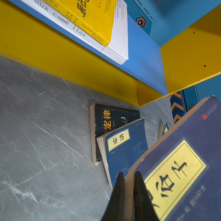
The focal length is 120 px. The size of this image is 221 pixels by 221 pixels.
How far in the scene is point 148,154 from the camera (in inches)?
3.80

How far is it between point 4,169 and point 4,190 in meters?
0.031

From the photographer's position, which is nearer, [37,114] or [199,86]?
[37,114]

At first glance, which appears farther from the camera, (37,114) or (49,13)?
(37,114)

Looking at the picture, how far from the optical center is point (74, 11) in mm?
188

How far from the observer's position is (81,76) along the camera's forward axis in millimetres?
376

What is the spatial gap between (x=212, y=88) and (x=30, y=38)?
2.676 feet

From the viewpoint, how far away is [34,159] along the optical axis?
27.2cm

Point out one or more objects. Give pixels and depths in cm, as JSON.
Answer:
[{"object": "yellow label", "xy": [119, 139], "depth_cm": 36.7}]

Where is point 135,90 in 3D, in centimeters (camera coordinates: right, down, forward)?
(10.9, -8.0, 51.6)

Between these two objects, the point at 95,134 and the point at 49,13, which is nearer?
the point at 49,13

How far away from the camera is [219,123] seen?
12.1 centimetres

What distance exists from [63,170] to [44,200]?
0.054 meters

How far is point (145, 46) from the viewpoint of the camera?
39.2cm

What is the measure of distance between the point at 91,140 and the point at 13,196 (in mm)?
166

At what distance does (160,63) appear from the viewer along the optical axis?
1.421 ft

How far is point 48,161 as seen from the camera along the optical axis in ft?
0.931

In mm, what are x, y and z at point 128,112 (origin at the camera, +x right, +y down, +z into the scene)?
(68, 6, 445)
